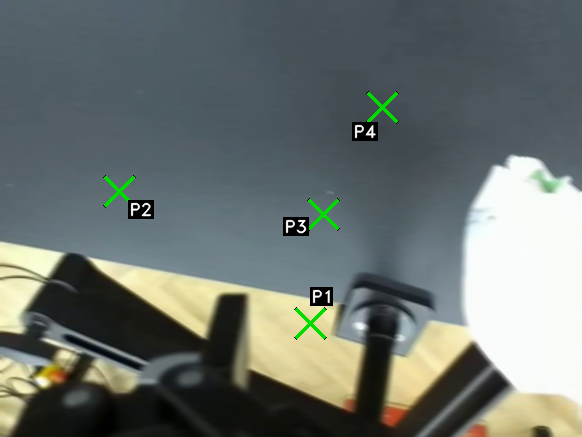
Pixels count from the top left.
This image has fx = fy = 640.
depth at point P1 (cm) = 183.4
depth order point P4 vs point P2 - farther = point P2
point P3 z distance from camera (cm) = 53.9
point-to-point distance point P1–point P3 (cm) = 133.2
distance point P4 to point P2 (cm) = 25.0
